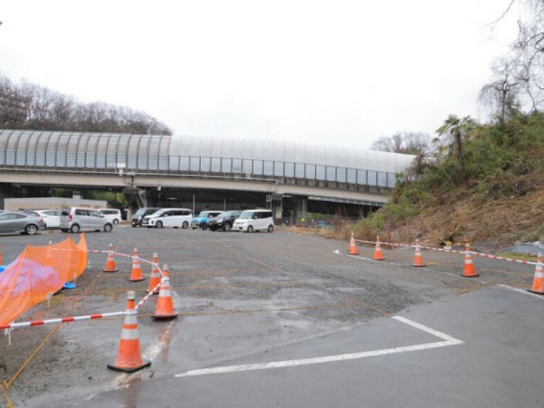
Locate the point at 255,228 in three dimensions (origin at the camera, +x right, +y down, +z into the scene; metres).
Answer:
(-1.46, 2.15, 38.46)

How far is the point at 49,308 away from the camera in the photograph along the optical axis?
7.94m

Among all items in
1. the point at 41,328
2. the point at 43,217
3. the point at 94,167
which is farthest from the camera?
the point at 94,167

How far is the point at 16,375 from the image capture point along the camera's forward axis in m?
4.68

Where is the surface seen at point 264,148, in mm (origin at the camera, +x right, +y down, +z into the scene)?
(-1193, -8808, 70118)

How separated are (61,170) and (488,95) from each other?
5641 cm

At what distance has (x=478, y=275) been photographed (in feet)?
40.2

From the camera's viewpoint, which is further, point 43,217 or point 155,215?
point 155,215

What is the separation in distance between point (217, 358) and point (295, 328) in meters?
1.72

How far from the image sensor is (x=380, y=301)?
8749 millimetres

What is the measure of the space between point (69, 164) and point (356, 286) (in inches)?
2499

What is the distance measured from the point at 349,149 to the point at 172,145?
1137 inches

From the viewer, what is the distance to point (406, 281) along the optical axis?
1137cm

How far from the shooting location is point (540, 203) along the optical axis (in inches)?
770

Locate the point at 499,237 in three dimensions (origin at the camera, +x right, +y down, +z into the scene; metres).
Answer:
(9.76, 1.43, 19.05)

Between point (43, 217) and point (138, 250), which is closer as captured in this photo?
point (138, 250)

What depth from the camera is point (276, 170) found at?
68.6 m

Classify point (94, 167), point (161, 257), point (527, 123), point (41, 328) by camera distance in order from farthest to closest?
point (94, 167) → point (527, 123) → point (161, 257) → point (41, 328)

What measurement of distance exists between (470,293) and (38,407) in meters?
8.70

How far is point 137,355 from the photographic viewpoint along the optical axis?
4.91 metres

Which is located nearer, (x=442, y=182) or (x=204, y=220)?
(x=442, y=182)

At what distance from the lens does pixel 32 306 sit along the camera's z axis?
773 centimetres

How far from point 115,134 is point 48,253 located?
64.7 metres
